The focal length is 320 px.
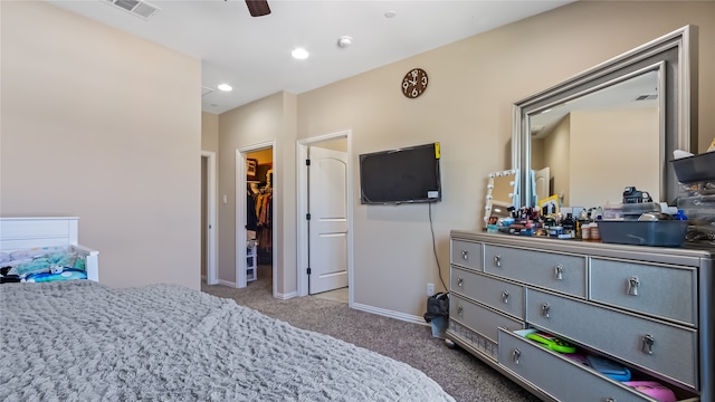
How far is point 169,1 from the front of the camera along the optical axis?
89.1 inches

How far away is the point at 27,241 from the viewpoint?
6.77 ft

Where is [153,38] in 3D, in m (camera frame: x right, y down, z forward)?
(-1.74, -1.39, 2.74)

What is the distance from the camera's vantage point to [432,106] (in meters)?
2.98

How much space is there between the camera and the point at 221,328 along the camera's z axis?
91 cm

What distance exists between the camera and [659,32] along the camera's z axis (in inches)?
73.9

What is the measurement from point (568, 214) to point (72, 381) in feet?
7.51

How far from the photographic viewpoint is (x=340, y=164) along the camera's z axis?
4461 millimetres

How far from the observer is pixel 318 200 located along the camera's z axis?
13.8ft

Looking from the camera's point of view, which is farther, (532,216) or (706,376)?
(532,216)

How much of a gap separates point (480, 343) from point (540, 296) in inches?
24.2

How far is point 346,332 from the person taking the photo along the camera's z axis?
112 inches

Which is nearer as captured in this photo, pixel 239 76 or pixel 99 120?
pixel 99 120

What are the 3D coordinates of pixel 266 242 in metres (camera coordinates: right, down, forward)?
(-1.61, 0.74, 5.67)

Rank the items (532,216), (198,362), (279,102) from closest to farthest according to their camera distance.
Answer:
(198,362) → (532,216) → (279,102)

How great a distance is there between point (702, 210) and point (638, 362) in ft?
2.37

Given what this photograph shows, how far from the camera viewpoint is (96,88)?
248 cm

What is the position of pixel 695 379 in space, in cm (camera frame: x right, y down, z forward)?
(116, 61, 110)

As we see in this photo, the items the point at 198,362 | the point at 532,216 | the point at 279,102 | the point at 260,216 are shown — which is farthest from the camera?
the point at 260,216

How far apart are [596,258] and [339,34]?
2.40 metres

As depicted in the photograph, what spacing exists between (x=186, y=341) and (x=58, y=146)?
2.40 m

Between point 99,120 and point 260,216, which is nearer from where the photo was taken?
point 99,120

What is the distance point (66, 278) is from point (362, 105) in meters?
2.80
